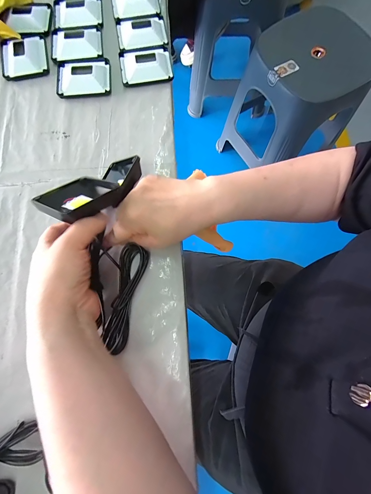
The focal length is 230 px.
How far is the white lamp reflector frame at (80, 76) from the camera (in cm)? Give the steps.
Edges: (56, 80), (110, 76)
Physical size ≈ 8.1 cm
Size in the image = sqrt((110 - 56)^2 + (80 - 76)^2) = 54 px
Distance from the camera = focal length * physical size / size in the image = 230 * 8.1 / 54 = 34.5 cm
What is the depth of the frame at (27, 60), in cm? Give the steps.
Edges: (1, 58), (48, 58)
Physical size ≈ 7.1 cm
Size in the image = 48 - 1 = 47 px
Distance from the camera = focal length * physical size / size in the image = 230 * 7.1 / 47 = 34.7 cm
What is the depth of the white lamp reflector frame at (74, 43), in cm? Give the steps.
Edges: (51, 47), (102, 43)
Physical size ≈ 7.9 cm
Size in the image = sqrt((102 - 51)^2 + (47 - 43)^2) = 51 px
Distance from the camera = focal length * physical size / size in the image = 230 * 7.9 / 51 = 35.6 cm
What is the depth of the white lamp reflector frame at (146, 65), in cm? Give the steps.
Edges: (120, 70), (171, 63)
Physical size ≈ 7.7 cm
Size in the image = sqrt((171 - 120)^2 + (70 - 63)^2) = 51 px
Distance from the camera = focal length * physical size / size in the image = 230 * 7.7 / 51 = 34.7 cm
